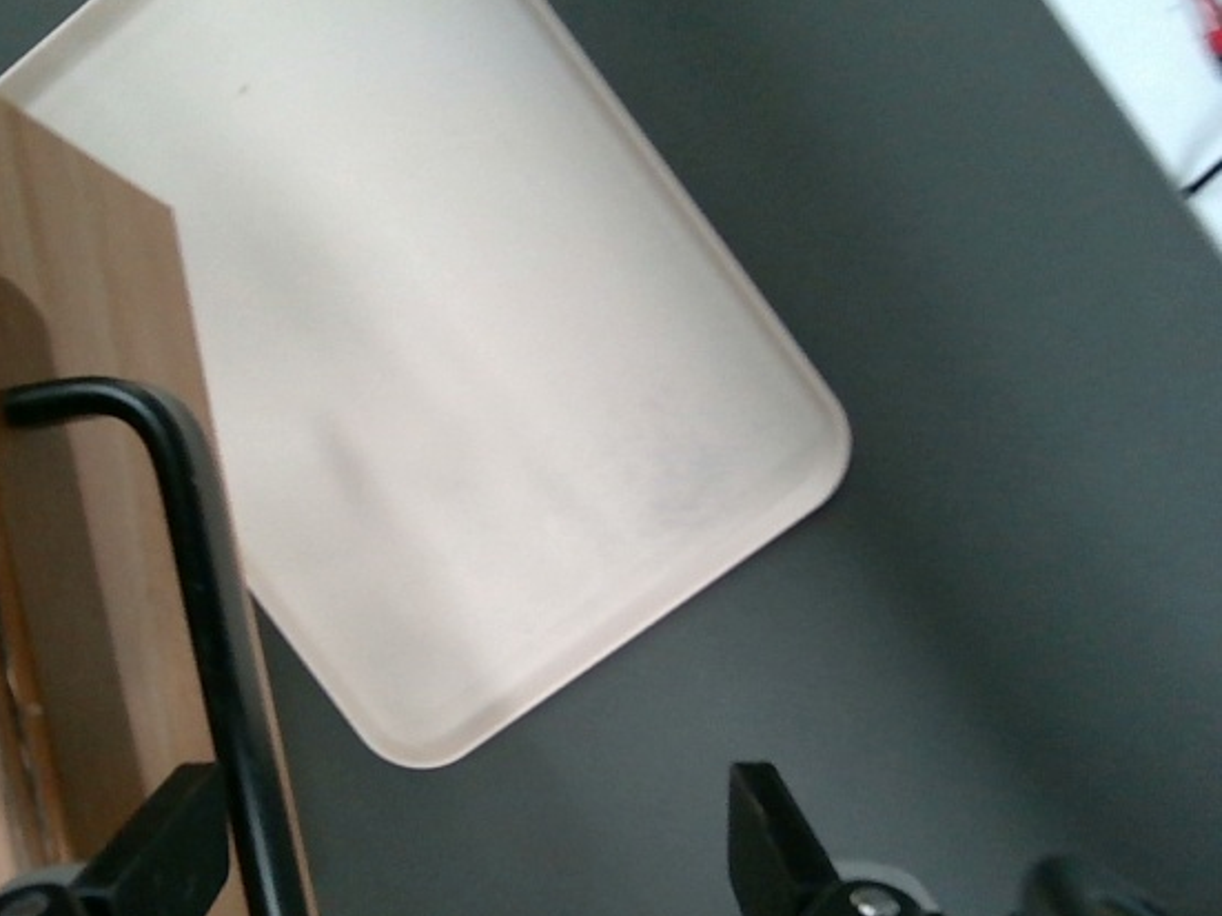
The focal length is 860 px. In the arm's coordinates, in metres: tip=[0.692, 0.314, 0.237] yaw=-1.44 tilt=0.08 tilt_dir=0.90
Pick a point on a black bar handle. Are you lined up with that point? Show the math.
Black bar handle: at (216, 684)
Where the gripper would land: (534, 557)
Error right in the image: about -0.046 m
Error up in the image: about 0.017 m, ignoring height (the point only appears below the landing spot because of the viewpoint)
Image right, in the arm's axes = (cos(yaw), sin(yaw)) = (cos(-1.44), sin(-1.44)) = (0.130, -0.991)
Image up, in the arm's axes = (-sin(yaw), cos(yaw)) = (0.991, 0.130)
Move = error right * image right + error up * image up = -0.046 * (0.130, -0.991) + 0.017 * (0.991, 0.130) = (0.011, 0.048) m
Target = tip + move = (0.692, 0.314) + (0.011, 0.048) = (0.703, 0.362) m
Length of the move = sqrt(0.011^2 + 0.048^2) = 0.049 m
Lined up (within 0.02 m)? 0.049 >= 0.02, so no
